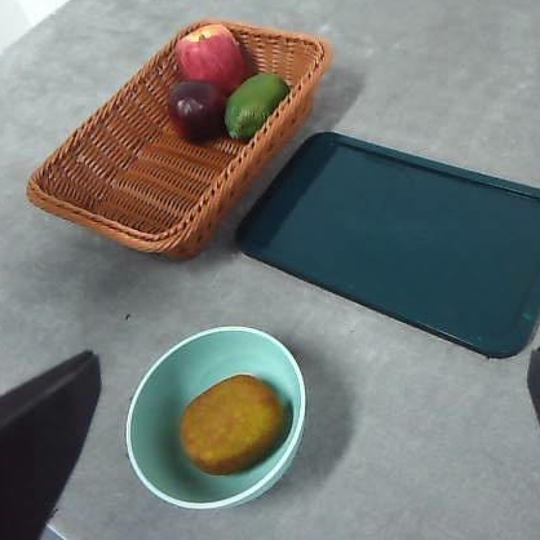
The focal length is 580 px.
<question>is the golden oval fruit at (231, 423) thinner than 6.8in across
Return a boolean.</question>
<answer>True</answer>
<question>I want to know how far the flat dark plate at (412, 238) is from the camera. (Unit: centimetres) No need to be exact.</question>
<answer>Approximately 50cm</answer>
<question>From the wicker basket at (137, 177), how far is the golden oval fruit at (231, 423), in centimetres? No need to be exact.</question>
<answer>Approximately 31cm</answer>
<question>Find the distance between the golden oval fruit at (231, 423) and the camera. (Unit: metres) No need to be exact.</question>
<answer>Approximately 0.39m</answer>
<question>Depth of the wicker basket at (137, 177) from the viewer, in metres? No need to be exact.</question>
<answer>Approximately 0.60m</answer>
